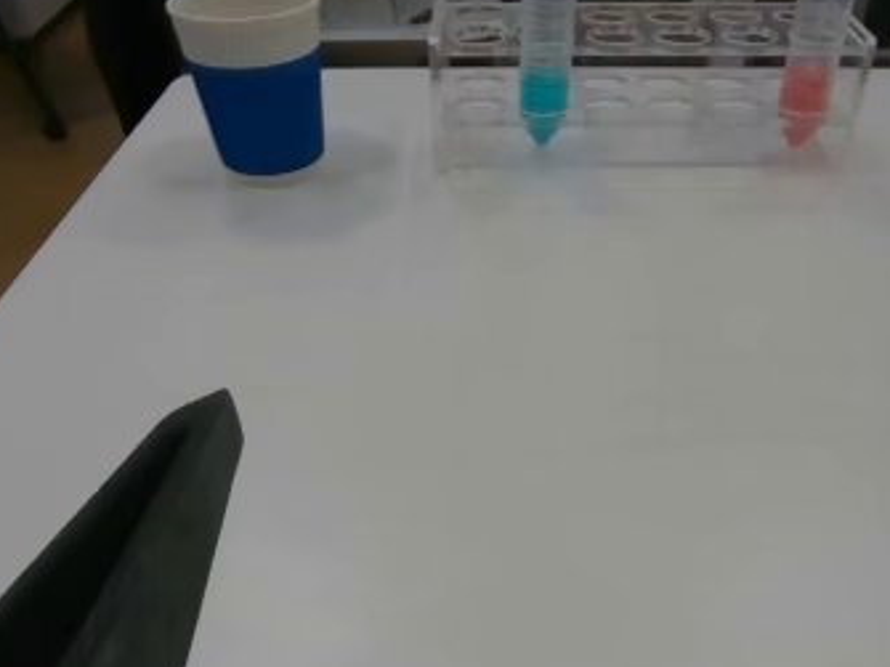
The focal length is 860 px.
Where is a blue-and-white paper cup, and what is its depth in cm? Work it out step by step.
Position in the image: (248, 33)
Edges: (195, 82), (320, 78)
Apparent size = √((320 - 195)² + (82 - 78)²) = 125 px
Real size ≈ 6.4 cm
Distance from the camera = focal length × real size / apparent size = 860 × 6.4 / 125 = 44.0 cm
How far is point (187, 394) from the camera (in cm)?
35.3
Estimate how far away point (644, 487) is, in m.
0.315
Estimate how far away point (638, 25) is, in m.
0.491
